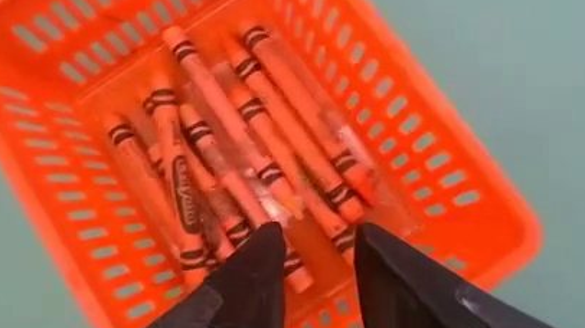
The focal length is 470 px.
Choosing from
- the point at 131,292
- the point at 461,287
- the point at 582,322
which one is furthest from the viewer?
the point at 582,322

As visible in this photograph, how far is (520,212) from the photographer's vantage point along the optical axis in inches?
5.41

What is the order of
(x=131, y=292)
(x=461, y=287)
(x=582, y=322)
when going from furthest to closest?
(x=582, y=322)
(x=131, y=292)
(x=461, y=287)

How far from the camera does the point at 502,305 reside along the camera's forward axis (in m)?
0.069

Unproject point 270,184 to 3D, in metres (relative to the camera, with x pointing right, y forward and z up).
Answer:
(-0.009, 0.181, -0.008)

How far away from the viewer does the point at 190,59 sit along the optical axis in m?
0.191

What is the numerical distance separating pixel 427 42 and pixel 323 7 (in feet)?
0.206

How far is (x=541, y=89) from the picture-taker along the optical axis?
0.202m

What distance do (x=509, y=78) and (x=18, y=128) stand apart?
193 millimetres

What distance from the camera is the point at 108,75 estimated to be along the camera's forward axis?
7.80 inches

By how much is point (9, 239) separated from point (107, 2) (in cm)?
10.7

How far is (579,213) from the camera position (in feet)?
0.629

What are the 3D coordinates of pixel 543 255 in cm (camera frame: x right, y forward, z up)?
(10.0, 18.9, -3.7)

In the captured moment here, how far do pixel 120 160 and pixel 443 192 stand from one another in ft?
0.421

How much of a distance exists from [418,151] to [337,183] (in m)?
0.033

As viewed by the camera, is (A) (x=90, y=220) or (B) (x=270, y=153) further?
(B) (x=270, y=153)

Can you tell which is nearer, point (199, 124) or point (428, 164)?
point (428, 164)

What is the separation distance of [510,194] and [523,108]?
0.257 feet

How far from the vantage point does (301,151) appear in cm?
18.6

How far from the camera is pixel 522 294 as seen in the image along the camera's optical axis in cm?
18.6

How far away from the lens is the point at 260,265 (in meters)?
0.082

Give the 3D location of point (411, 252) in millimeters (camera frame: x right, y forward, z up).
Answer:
(23, 90, -17)

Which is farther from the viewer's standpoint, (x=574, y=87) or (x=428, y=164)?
(x=574, y=87)
